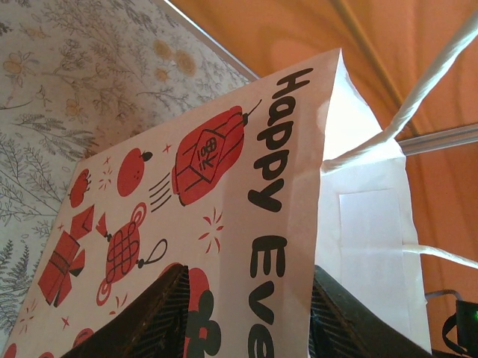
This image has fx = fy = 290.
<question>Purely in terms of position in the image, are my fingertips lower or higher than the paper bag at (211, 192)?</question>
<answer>lower</answer>
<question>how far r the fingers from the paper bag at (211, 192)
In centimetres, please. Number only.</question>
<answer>5.5</answer>
